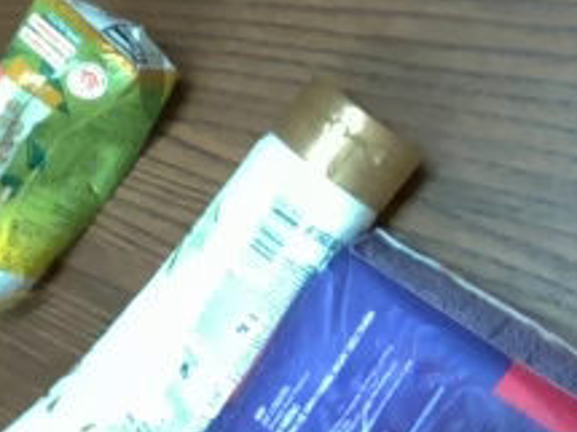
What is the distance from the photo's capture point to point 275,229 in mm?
294

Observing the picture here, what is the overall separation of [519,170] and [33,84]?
178 mm

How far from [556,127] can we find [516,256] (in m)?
0.047

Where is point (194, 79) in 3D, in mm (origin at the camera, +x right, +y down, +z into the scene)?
(-40, -58, 365)

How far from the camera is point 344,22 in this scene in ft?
1.135

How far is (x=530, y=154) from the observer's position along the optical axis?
31.6 centimetres

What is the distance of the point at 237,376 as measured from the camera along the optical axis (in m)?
0.298

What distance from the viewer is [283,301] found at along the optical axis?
0.296 metres

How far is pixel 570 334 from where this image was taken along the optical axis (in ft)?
0.998

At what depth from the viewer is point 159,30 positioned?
37.4 centimetres

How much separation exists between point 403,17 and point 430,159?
5.6cm

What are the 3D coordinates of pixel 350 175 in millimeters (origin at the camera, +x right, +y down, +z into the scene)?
(19, -13, 292)

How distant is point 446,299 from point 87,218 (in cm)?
16.7

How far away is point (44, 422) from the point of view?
0.315 meters

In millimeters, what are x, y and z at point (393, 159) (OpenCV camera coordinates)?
(34, -19, 297)

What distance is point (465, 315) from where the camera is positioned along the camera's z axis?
268mm

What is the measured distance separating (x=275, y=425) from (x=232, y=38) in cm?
16.6
